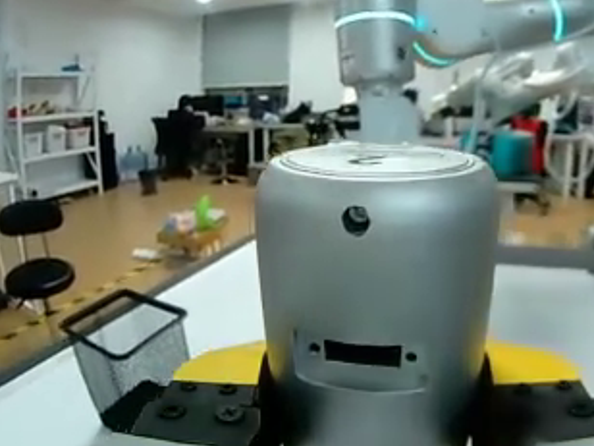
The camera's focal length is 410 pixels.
In the comparison between the surface at 467,261 and the surface at 68,43, the closer to the camera is the surface at 467,261.
The surface at 523,89 appears at a camera distance of 1.3 m.
From the viewpoint of this photo, the surface at 78,74 is 4.3 m away.
In camera coordinates, the surface at 147,309 has a depth of 0.3 m.
Between the surface at 159,124 and the surface at 321,329, the one lying at greater depth is the surface at 159,124.
The actual distance between the surface at 68,43 and the surface at 523,89 is close to 5.0 m.
The vector from the surface at 78,74 to the surface at 467,261 has a length of 5.3 m.
